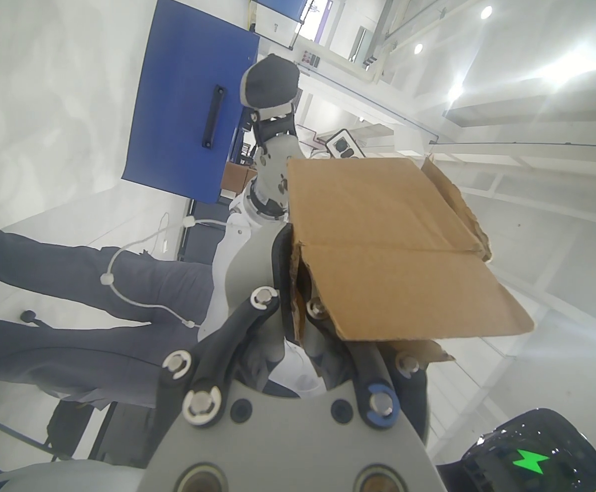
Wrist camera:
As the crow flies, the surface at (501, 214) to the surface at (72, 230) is 6.39 m.
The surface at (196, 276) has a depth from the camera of 0.80 m.
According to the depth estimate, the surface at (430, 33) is 4.75 m from the camera.
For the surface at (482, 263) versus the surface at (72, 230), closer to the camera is the surface at (482, 263).
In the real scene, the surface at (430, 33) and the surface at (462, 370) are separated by 7.04 m, point to point.
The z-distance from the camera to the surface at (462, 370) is 4.68 m.
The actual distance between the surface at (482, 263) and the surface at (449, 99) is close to 6.39 m.
